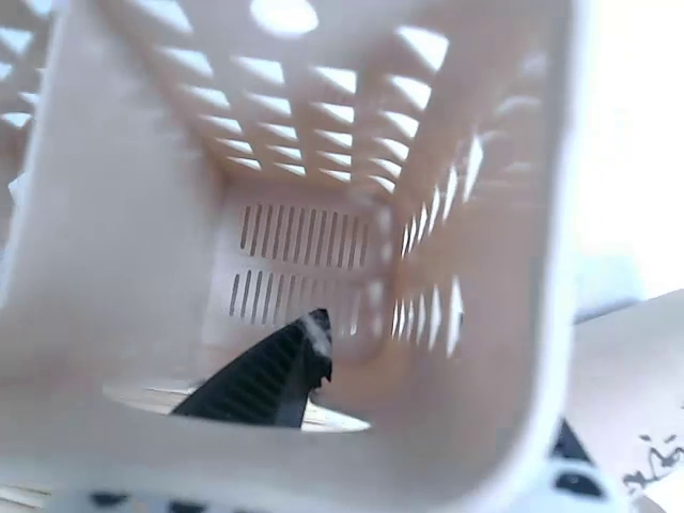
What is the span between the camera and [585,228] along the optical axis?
215 mm

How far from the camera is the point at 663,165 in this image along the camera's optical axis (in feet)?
0.697

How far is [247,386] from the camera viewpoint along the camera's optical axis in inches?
4.05

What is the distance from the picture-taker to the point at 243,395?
0.328 ft

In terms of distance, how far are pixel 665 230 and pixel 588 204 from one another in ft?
0.123

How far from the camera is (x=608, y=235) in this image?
0.216 m

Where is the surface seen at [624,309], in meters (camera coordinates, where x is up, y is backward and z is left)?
(-0.023, -0.210, -0.116)

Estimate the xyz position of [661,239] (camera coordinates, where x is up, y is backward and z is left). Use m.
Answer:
(0.008, -0.217, -0.136)

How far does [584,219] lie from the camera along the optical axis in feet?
0.705

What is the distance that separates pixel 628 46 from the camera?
20.5 centimetres

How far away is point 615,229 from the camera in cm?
21.6

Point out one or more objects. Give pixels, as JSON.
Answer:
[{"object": "basket", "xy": [140, 246]}]
